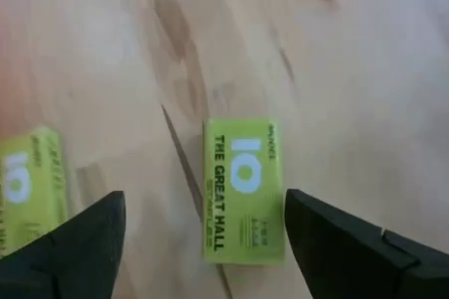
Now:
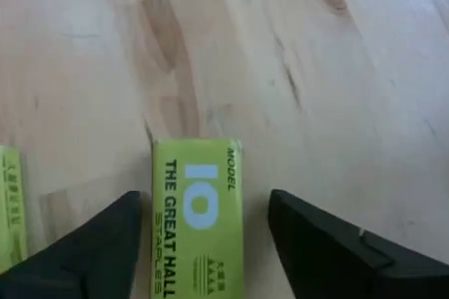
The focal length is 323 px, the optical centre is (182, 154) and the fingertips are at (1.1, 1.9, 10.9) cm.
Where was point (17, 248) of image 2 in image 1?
[61, 209]
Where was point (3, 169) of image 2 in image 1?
[48, 146]
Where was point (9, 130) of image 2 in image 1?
[48, 116]
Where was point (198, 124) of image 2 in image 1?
[206, 100]
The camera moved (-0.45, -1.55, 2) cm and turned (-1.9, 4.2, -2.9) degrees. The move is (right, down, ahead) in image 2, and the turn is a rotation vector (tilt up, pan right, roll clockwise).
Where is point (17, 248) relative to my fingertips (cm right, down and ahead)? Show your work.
In image 1: (61, 209)
Lens distortion: small
Corrected for the turn = (61, 209) rotated by (1.9, -4.2, 2.9) degrees = (31, 193)
Disparity in y = 193 - 248 = -55 px
Pixels from centre = 193 - 154 = 39 px
Depth = (focal length * move down - pixels from centre * move ahead) / disparity = (323 * (-1.55) - 39 * 2) / (-55) = (-500.65 - 78) / (-55) = -578.65 / (-55) = 10.5 cm
Right of the camera = (x - centre x) * depth / focal length = (17 - 182) * 10.5 / 323 = -5.4 cm
Down from the camera = (y - centre y) * depth / focal length = (248 - 154) * 10.5 / 323 = 3.1 cm
Offset = (right, down, depth) - fingertips = (-5.4, 3.1, 10.5) - (1.1, 1.9, 10.9) = (-6.5, 1.2, -0.4) cm
Would the fingertips close on that exact spot? no
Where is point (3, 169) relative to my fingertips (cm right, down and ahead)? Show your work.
In image 1: (48, 146)
Lens distortion: small
Corrected for the turn = (48, 146) rotated by (1.9, -4.2, 2.9) degrees = (20, 127)
Disparity in y = 127 - 169 = -42 px
Pixels from centre = 127 - 154 = -27 px
Depth = (focal length * move down - pixels from centre * move ahead) / disparity = (323 * (-1.55) - (-27) * 2) / (-42) = (-500.65 - (-54)) / (-42) = -446.65 / (-42) = 10.6 cm
Right of the camera = (x - centre x) * depth / focal length = (3 - 182) * 10.6 / 323 = -5.9 cm
Down from the camera = (y - centre y) * depth / focal length = (169 - 154) * 10.6 / 323 = 0.5 cm
Offset = (right, down, depth) - fingertips = (-5.9, 0.5, 10.6) - (1.1, 1.9, 10.9) = (-7.0, -1.4, -0.3) cm
Would the fingertips close on that exact spot? no
